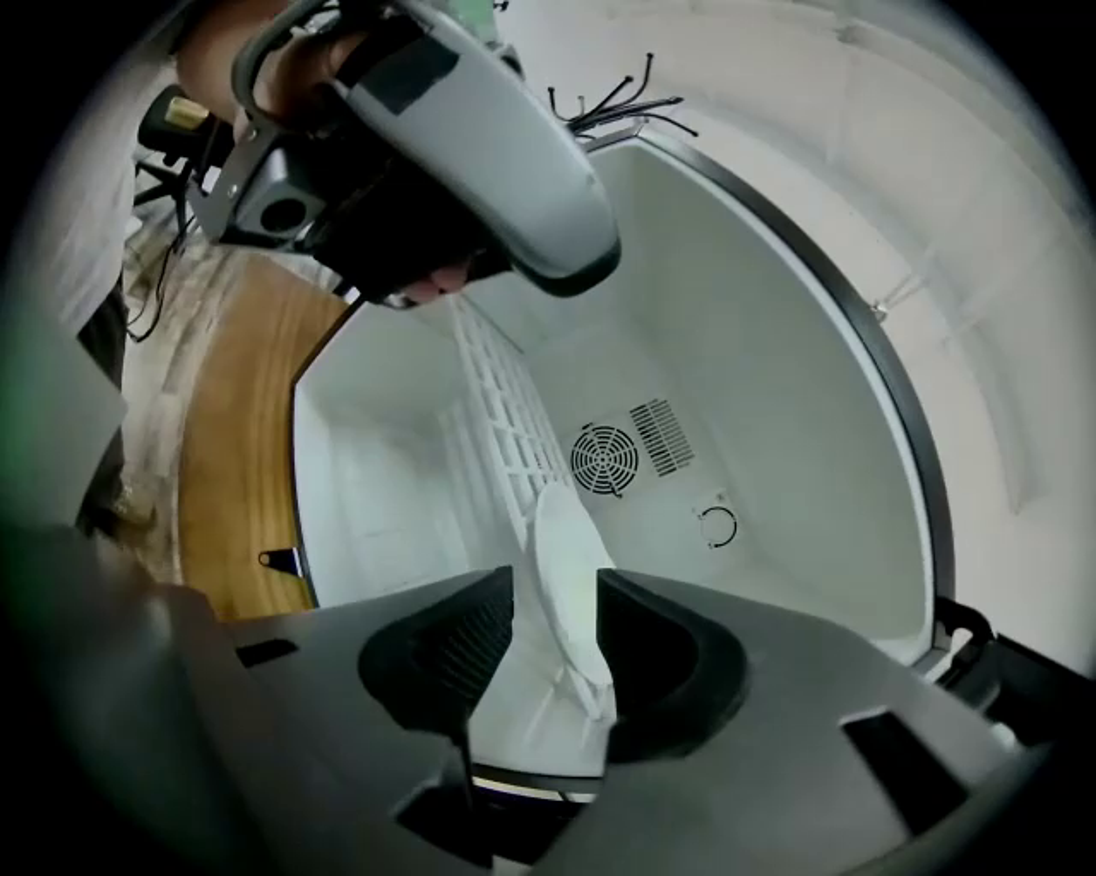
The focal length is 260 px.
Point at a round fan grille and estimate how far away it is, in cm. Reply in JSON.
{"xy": [605, 457], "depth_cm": 30.8}
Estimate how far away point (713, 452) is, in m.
0.270
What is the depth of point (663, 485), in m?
0.287
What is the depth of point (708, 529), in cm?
26.4
